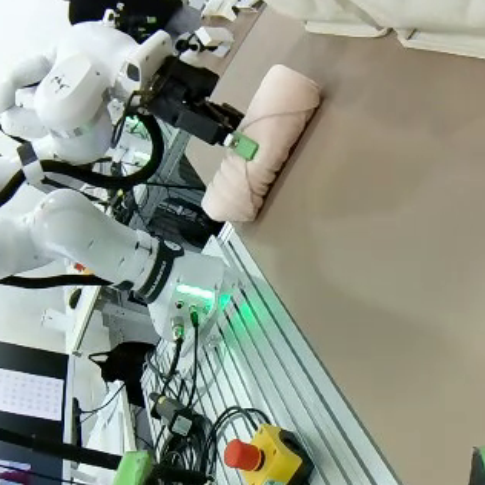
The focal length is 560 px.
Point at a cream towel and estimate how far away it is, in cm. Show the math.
Location: (266, 140)
Edges: (222, 220), (300, 74)
Apparent span = √((300 − 222)² + (220 − 74)²) = 166 px
Real span ≈ 21.5 cm
Distance from the camera = focal length × real span ÷ apparent span = 560 × 21.5 ÷ 166 = 72.5 cm
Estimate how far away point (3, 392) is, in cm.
116.8
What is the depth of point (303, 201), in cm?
64.6
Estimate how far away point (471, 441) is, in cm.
35.8
